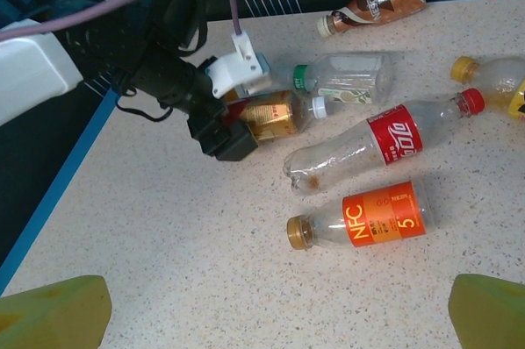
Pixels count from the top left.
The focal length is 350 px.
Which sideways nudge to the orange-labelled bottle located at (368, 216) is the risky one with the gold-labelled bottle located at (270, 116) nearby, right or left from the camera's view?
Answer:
left
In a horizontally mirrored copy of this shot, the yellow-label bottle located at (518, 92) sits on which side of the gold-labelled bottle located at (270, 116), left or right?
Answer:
left
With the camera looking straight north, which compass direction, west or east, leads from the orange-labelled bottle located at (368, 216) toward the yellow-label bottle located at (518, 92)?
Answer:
east
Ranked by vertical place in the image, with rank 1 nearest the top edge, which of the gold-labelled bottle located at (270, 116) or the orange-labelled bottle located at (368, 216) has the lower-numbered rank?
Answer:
the gold-labelled bottle
